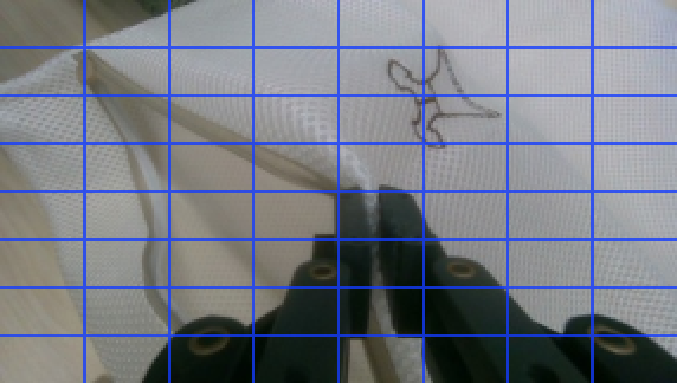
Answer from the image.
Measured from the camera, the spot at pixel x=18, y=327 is 0.20 m away.
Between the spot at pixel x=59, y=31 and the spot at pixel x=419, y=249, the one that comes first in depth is the spot at pixel x=419, y=249.
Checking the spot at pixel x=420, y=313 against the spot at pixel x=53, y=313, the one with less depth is the spot at pixel x=420, y=313.
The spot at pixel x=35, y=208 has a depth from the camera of 0.22 m.
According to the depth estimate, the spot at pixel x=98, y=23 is 0.27 m from the camera.
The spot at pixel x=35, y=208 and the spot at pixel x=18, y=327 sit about 0.07 m from each other.
